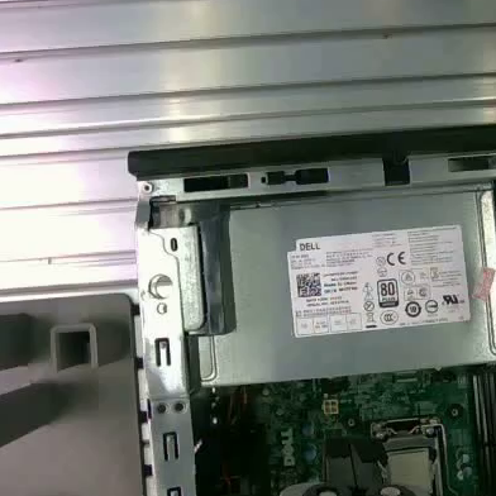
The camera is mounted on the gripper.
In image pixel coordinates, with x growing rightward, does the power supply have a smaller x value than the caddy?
no
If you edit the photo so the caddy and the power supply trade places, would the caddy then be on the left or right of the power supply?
right
